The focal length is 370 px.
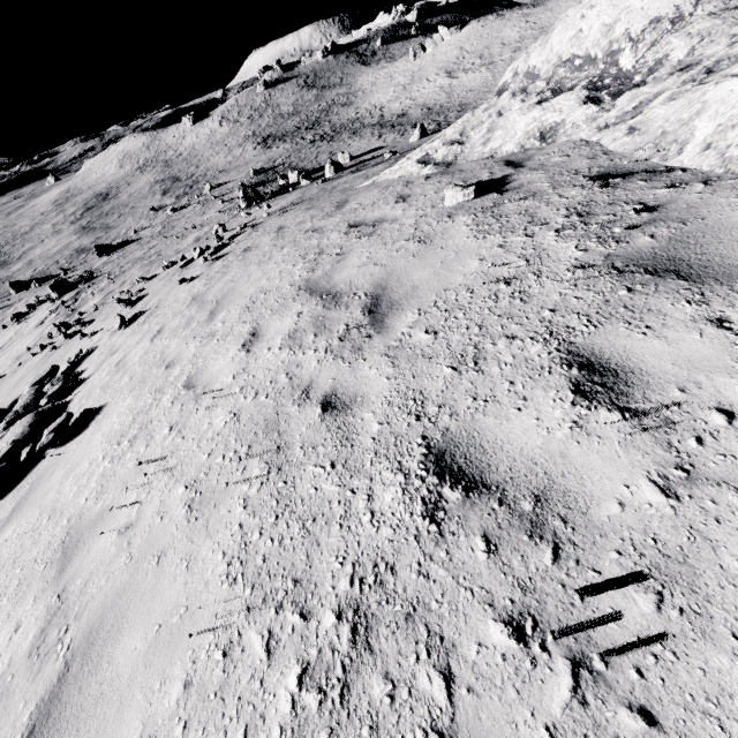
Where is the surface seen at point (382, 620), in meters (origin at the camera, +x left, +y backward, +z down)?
(-0.07, -1.87, 1.27)

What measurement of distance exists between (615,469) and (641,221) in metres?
2.53

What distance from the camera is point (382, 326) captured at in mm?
3852

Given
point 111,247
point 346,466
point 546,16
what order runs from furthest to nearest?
point 546,16
point 111,247
point 346,466

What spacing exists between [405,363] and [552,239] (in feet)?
6.48

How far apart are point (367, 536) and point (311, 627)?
0.54m

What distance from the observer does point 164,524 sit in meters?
3.18

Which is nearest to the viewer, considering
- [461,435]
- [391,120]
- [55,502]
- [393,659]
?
[393,659]

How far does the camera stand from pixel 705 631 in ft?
4.47

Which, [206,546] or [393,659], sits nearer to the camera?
[393,659]

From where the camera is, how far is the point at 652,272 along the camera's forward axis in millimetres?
2738

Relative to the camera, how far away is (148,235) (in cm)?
4184

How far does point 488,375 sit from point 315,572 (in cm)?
176

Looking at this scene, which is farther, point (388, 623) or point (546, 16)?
point (546, 16)

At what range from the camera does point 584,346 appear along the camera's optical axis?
2.53 m

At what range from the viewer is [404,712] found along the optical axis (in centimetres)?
158

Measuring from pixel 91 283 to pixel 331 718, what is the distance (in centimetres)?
3559

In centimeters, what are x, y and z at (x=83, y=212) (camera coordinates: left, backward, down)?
(5641, -7294, -3088)

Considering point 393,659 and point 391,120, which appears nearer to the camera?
point 393,659

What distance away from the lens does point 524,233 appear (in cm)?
397

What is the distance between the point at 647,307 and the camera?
2.53 meters

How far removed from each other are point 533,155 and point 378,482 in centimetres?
615

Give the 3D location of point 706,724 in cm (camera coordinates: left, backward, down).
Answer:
(-111, -121, 117)
